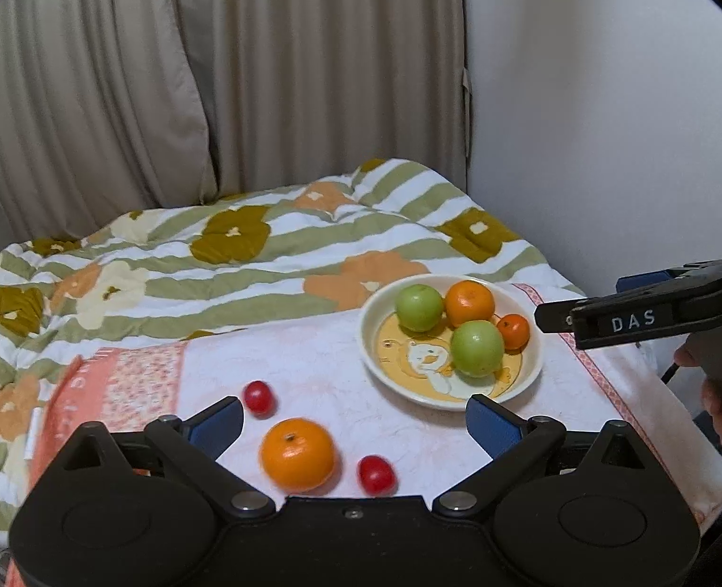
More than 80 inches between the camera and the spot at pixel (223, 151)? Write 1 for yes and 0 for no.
0
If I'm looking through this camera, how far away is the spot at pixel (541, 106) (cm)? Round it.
90 centimeters
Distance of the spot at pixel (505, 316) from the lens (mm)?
365 millimeters
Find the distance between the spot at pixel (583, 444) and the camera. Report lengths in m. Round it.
0.08 meters
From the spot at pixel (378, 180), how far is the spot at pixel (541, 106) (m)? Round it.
0.61 meters
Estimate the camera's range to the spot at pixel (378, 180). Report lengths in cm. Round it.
116 centimeters
